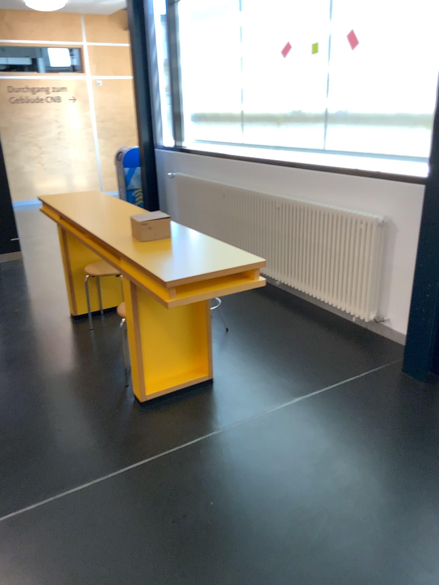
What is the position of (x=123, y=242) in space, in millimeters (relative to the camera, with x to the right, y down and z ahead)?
(-508, -234, 2578)

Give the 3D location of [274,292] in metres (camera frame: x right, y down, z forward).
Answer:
(0.49, 0.06, 4.20)

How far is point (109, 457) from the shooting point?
7.50ft

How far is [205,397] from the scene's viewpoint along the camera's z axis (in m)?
2.74

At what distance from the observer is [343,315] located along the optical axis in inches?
144

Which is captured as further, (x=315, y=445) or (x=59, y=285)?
(x=59, y=285)

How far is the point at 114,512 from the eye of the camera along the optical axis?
1979 millimetres

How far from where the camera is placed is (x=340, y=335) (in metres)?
3.40

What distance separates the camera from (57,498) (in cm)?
205

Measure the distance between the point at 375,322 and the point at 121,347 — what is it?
5.84ft

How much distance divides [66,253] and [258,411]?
2.03 m

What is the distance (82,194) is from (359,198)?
2166 millimetres

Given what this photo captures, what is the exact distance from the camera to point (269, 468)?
219cm

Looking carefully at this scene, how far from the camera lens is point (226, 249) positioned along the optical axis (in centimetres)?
233

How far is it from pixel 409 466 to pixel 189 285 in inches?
50.6

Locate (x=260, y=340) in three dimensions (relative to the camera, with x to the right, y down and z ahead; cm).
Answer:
(30, 38, 338)

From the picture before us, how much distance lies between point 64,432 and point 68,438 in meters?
0.07

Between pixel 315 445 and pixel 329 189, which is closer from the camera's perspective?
pixel 315 445

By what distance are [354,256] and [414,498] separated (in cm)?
173

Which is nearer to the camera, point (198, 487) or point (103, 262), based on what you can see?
point (198, 487)

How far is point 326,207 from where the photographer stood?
355 cm

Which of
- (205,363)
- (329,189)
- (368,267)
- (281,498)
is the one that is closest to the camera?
(281,498)

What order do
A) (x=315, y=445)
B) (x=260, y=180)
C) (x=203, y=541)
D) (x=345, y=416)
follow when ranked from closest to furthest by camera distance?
(x=203, y=541) < (x=315, y=445) < (x=345, y=416) < (x=260, y=180)
